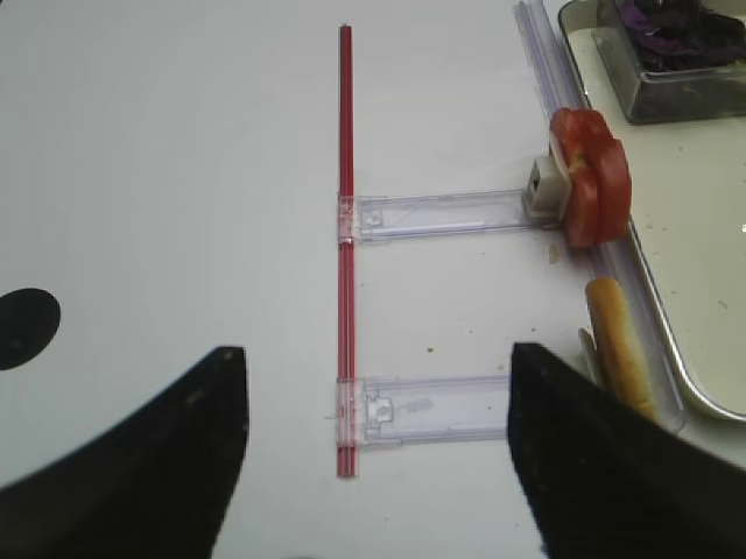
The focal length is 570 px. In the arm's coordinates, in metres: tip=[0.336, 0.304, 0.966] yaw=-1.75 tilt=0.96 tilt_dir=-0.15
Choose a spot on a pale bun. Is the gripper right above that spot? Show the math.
Pale bun: at (618, 342)
Where the gripper would land: (391, 531)
Error right in the image ≈ 0.105 m
Error up in the image ≈ 0.063 m
Image right, in the arm's axes = (cos(yaw), sin(yaw)) = (cos(-1.75), sin(-1.75)) = (-0.178, -0.984)
Image up, in the arm's axes = (-sin(yaw), cos(yaw)) = (0.984, -0.178)
Move = error right × image right + error up × image up = 0.105 × (-0.178, -0.984) + 0.063 × (0.984, -0.178) = (0.043, -0.115) m
New position = tip + move = (0.336, 0.304) + (0.043, -0.115) = (0.379, 0.189) m
Distance to move = √(0.043² + (-0.115)²) = 0.123 m
Lined up (within 0.02 m)? 0.123 ≥ 0.02, so no
